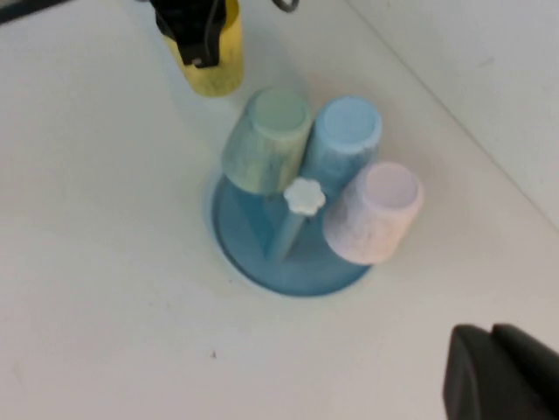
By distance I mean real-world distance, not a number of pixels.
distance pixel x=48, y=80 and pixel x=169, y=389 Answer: 0.359 m
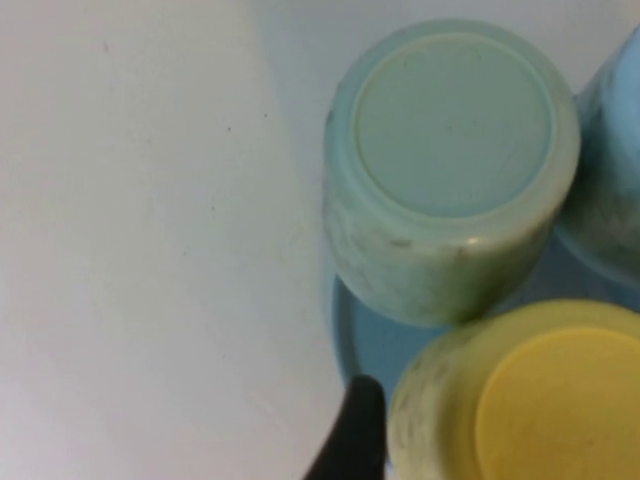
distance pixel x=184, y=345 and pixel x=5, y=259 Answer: 0.103 m
